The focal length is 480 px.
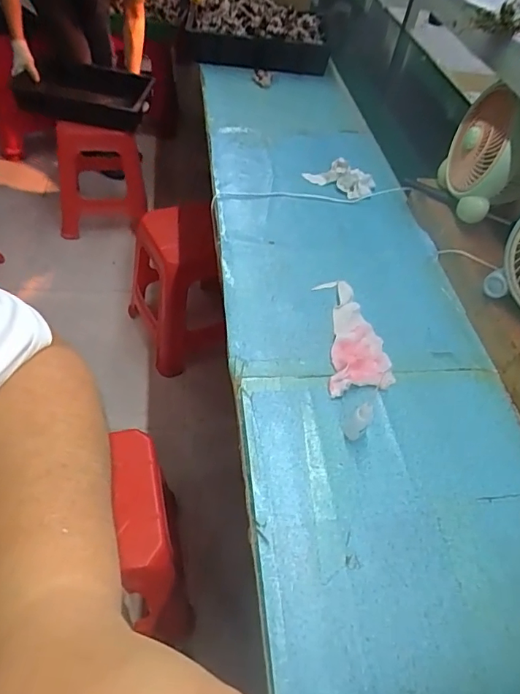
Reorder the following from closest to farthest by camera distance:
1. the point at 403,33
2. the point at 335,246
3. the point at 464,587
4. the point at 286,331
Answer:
the point at 464,587 → the point at 286,331 → the point at 335,246 → the point at 403,33

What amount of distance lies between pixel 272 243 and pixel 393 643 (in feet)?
2.179

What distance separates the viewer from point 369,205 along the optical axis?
3.362 ft

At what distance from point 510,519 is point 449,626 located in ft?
0.534

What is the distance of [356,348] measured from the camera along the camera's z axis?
756 millimetres

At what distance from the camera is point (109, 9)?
7.547ft

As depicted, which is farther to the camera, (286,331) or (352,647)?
(286,331)

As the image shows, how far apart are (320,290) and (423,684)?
570 millimetres

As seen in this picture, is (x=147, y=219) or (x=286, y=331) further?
(x=147, y=219)

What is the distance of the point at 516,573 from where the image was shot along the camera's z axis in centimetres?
56.9

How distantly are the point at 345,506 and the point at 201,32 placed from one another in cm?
142.9

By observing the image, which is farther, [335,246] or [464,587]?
[335,246]

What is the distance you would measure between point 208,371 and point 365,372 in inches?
35.87

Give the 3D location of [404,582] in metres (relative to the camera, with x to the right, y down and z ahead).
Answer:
(0.165, 0.267, 0.547)

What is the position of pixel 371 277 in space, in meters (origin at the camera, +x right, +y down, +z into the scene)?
(0.210, -0.131, 0.907)

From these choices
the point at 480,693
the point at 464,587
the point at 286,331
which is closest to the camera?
the point at 480,693

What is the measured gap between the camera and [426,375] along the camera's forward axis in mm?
752

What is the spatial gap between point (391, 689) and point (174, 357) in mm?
1266

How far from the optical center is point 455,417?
2.317ft

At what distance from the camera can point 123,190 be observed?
219.2cm

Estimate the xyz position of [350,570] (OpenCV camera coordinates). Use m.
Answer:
(0.103, 0.256, 0.551)

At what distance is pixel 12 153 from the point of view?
93.35 inches

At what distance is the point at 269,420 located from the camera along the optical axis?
668 millimetres
